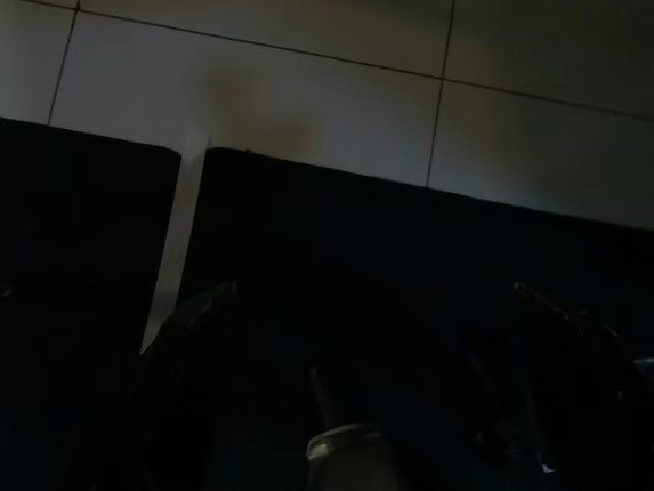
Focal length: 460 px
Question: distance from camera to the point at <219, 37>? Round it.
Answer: ~64 cm

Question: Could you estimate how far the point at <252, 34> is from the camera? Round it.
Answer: ~64 cm

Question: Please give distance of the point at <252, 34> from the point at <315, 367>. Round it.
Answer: ~46 cm

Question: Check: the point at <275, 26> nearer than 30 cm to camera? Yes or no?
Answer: No

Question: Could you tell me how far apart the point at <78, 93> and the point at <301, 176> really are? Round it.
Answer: ~32 cm

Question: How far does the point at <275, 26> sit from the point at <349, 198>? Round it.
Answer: ~27 cm

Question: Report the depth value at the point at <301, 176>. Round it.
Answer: ~62 cm

